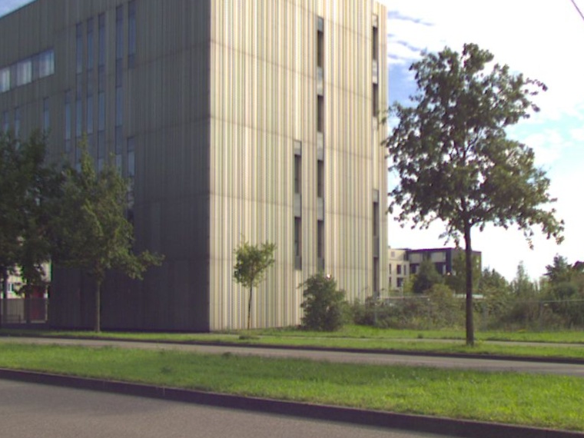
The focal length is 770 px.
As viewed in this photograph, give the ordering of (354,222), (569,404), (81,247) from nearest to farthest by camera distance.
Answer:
(569,404)
(81,247)
(354,222)

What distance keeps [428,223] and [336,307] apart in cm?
1646

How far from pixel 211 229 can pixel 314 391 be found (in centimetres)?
3390

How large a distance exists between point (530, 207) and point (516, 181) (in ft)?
3.39

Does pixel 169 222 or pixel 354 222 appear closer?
pixel 169 222

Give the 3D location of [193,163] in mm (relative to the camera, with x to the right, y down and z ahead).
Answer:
(-5693, -3109, 44701)

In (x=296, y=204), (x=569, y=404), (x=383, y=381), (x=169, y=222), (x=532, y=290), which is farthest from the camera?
(x=532, y=290)

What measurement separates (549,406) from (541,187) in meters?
16.3

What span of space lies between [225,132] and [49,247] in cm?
1336

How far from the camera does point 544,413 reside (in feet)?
26.0

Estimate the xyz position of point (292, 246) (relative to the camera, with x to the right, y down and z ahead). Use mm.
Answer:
(45, 1718, 48615)

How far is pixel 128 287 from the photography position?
156 feet

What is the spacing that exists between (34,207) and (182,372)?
36930mm

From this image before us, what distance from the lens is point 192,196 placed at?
145 feet

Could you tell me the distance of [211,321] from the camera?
42735mm

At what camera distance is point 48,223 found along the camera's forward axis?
150 feet

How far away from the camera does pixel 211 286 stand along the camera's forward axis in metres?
43.0

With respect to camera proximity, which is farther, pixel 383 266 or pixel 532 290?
pixel 532 290

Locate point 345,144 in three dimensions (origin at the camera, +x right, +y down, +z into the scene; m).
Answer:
(3.72, -4.97, 53.79)

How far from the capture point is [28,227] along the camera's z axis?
44273 mm

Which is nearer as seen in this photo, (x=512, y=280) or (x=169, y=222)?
(x=169, y=222)

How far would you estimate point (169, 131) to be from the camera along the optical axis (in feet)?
152

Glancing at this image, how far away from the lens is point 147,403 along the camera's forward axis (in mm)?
10524
